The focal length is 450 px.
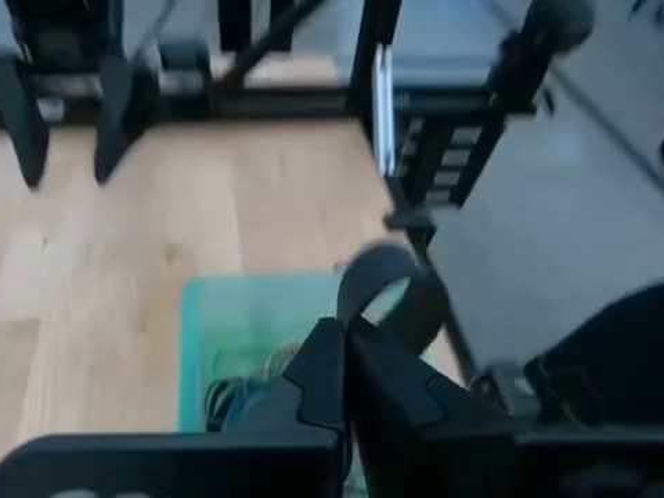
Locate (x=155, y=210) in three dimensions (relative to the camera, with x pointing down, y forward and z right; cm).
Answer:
(-4.1, 47.4, -19.2)

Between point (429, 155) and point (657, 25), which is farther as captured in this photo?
point (657, 25)

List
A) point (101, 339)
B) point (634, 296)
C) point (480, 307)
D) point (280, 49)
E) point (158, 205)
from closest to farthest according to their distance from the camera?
point (101, 339), point (158, 205), point (280, 49), point (634, 296), point (480, 307)

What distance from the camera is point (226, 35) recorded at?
955mm

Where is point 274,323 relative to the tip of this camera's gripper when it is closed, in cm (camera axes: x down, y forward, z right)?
(4.7, 29.6, -5.4)

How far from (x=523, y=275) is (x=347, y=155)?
1.130 m

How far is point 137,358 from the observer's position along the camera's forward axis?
1.209 feet

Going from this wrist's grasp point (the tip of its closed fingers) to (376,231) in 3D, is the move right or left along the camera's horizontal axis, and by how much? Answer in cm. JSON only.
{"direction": "right", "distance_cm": 4.7}

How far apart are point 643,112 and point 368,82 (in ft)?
7.456

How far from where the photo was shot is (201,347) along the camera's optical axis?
0.383 m

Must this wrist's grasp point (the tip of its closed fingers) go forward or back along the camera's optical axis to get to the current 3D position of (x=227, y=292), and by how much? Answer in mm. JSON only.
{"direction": "forward", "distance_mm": 253}

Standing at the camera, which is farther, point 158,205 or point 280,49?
point 280,49

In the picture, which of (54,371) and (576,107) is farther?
(576,107)

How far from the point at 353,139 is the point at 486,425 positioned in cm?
56.5

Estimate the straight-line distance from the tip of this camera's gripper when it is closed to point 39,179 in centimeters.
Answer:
23.8

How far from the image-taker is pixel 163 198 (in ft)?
1.599

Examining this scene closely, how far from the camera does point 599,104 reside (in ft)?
7.446

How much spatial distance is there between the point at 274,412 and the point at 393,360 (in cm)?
2.7

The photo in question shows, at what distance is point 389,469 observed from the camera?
0.234 feet

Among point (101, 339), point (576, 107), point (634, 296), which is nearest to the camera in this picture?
point (101, 339)

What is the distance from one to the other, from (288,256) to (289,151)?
0.550 ft

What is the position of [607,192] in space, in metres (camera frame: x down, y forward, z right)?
(-0.220, 1.845, 1.082)

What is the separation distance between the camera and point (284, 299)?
0.384 m

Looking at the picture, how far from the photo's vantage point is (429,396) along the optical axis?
2.65 inches

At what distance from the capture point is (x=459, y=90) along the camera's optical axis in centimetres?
66.6

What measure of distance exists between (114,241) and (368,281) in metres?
0.397

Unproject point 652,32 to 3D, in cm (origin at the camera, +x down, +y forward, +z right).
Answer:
(-131.6, 287.7, 193.9)
